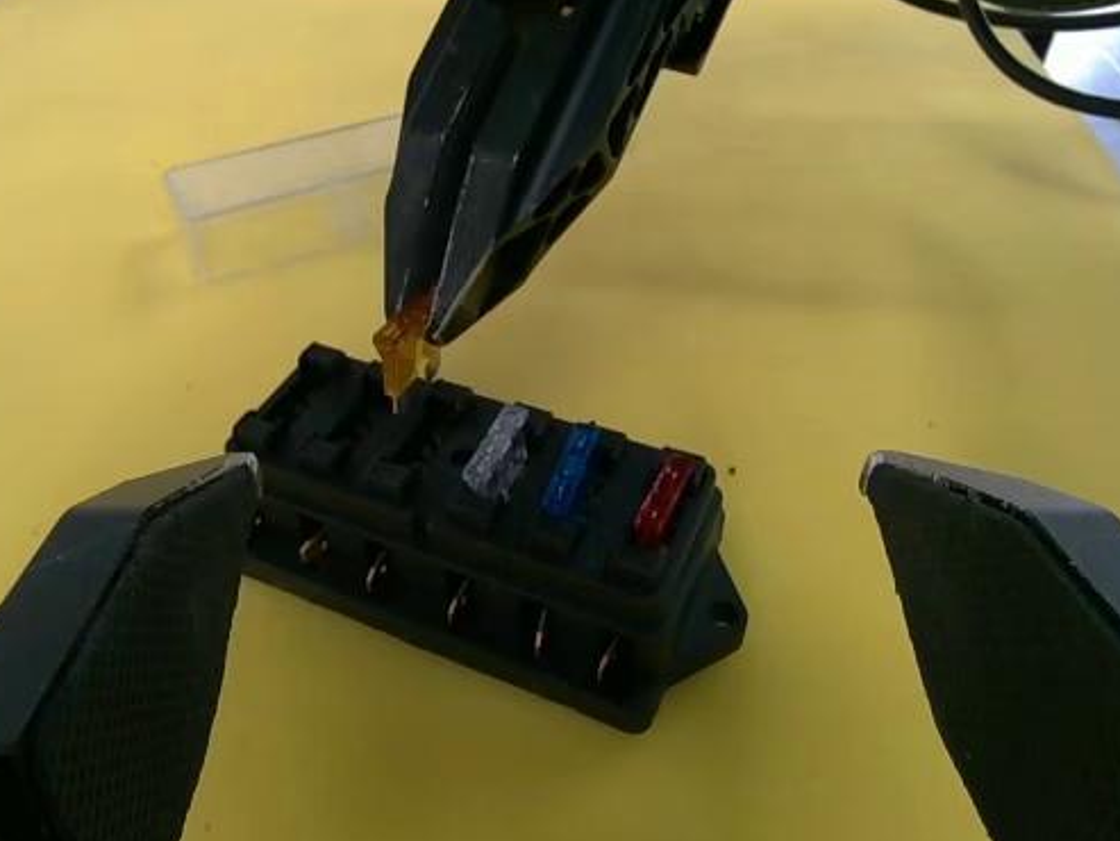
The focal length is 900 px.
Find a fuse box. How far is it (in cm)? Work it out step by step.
Pixel: (491, 562)
Endpoints: (238, 420), (743, 627)
Apparent size = √((743 - 238)² + (627 - 420)²) = 546 px
True size ≈ 10.4 cm
Distance = focal length · true size / apparent size = 900 · 10.4 / 546 = 17.1 cm
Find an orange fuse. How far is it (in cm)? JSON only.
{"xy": [407, 353], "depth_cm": 14.9}
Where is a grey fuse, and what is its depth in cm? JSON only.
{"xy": [496, 451], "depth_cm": 16.3}
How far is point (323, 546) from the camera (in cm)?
17.6
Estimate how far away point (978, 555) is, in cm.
8.0
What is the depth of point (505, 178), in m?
0.13
